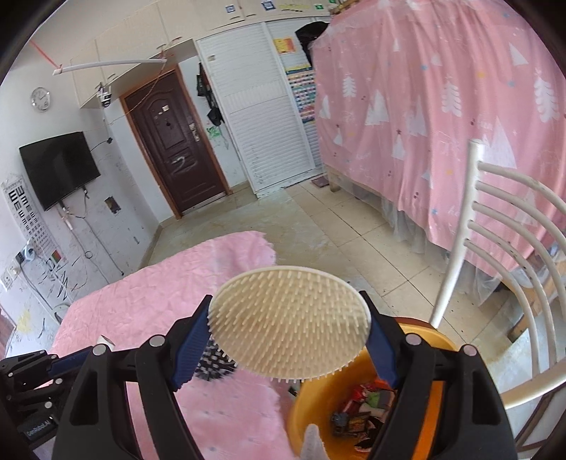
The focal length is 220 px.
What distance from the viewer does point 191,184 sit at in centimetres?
274.3

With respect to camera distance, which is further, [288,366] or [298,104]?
[298,104]

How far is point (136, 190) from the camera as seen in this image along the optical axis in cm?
236.9

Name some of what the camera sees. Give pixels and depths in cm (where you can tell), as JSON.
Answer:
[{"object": "orange trash bin", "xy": [435, 396]}, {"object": "brown door", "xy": [177, 142], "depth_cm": 241.8}, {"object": "round cream bristle brush", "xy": [288, 324], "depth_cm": 9.1}, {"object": "white slatted chair", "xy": [497, 265]}]

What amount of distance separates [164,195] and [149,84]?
1.609 metres

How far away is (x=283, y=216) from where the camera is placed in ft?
6.465

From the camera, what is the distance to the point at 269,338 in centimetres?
9.3

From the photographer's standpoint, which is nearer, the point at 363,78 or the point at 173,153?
the point at 363,78

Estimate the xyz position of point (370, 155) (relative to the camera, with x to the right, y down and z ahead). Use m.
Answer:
(0.561, -0.559, 1.255)

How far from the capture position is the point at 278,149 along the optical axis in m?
2.274

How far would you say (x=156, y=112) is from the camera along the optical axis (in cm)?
210.8

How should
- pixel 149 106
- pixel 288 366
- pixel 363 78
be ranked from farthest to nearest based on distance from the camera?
1. pixel 149 106
2. pixel 363 78
3. pixel 288 366

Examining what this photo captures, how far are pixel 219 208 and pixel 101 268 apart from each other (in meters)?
1.620

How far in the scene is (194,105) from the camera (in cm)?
219.2

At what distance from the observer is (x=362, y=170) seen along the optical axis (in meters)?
1.405

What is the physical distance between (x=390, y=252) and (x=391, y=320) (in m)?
1.280

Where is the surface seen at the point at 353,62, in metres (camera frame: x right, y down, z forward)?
(0.453, -1.166, 0.995)

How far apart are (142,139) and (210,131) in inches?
38.20
